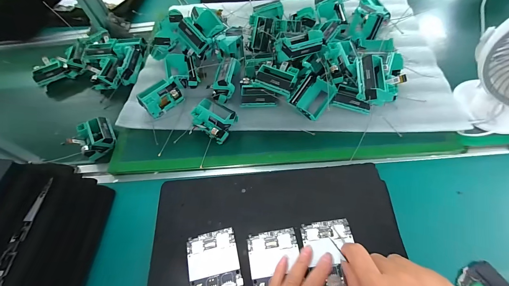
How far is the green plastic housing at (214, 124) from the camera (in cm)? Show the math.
Edges: (193, 108), (229, 134)
Real span ≈ 7.9 cm
Apparent span = √((229 - 193)² + (134 - 108)²) = 44 px
Focal length ≈ 230 px
Depth = focal length × real span / apparent span = 230 × 7.9 / 44 = 41.3 cm
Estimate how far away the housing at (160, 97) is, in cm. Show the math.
Edges: (143, 108), (178, 86)
Real span ≈ 8.1 cm
Apparent span = √((178 - 143)² + (108 - 86)²) = 41 px
Depth = focal length × real span / apparent span = 230 × 8.1 / 41 = 45.4 cm
